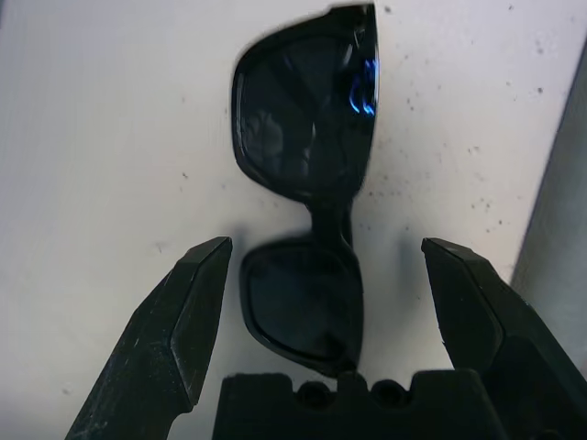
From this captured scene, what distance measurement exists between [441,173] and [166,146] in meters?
0.11

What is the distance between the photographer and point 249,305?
162mm

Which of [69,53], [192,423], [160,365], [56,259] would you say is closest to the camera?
[160,365]

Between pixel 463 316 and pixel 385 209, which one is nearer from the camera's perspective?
pixel 463 316

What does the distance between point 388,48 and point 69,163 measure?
12.7 centimetres

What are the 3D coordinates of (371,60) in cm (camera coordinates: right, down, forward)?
(2.8, -5.4, 12.3)

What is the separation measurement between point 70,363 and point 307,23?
0.18 metres

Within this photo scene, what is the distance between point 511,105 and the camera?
0.468 ft

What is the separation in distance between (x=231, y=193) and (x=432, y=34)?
0.315 ft

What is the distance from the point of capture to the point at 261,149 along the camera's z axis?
13.2cm

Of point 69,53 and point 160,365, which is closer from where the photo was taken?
point 160,365

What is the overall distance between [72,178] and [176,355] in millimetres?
96

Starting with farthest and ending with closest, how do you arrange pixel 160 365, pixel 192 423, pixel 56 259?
pixel 192 423 > pixel 56 259 > pixel 160 365

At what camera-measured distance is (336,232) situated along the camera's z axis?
0.15m

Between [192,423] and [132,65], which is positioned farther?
[192,423]

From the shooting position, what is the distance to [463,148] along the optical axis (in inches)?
5.79

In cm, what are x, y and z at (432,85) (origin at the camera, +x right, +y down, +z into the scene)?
(5.5, -5.1, 13.8)

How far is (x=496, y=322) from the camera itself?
0.08 meters

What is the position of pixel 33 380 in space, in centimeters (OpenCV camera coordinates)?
(-12.1, 7.7, 16.8)

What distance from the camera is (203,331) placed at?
9.6cm

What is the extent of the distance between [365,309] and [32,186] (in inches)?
5.87

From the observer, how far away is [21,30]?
4.69 inches

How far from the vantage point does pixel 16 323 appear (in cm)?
15.7
